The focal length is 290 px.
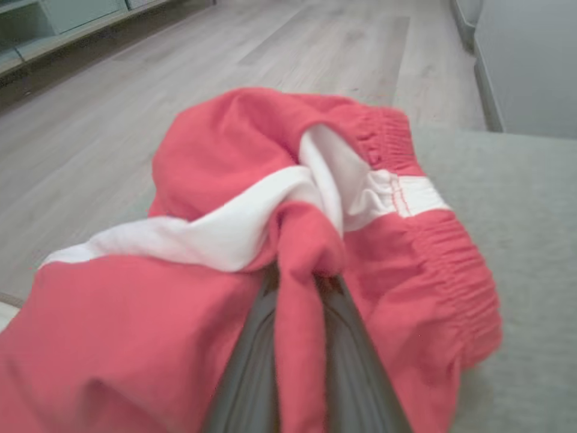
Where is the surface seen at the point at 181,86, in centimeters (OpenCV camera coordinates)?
(-43.8, -53.4, 125.4)

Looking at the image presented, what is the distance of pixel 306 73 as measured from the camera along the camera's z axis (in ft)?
4.094

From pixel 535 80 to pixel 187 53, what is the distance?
152.2 cm

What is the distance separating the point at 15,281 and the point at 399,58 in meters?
1.516

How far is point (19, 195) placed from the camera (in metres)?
0.837

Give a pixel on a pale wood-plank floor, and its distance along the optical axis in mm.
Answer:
(97,121), 1105 mm

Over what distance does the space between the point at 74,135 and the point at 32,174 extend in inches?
8.24

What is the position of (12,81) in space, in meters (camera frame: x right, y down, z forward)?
(-1.395, -0.684, 1.507)

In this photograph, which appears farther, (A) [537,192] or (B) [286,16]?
(B) [286,16]

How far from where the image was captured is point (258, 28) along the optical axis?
1.763 meters

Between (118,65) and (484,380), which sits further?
(118,65)

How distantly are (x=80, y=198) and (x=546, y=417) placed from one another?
0.968 m

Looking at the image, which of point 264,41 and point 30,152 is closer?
point 30,152

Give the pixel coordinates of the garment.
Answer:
[127, 325]

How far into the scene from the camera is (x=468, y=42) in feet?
4.332

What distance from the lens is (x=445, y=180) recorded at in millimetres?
174

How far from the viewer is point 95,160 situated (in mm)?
925

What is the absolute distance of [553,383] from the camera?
3.55 inches

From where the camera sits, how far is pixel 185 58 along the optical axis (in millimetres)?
1499
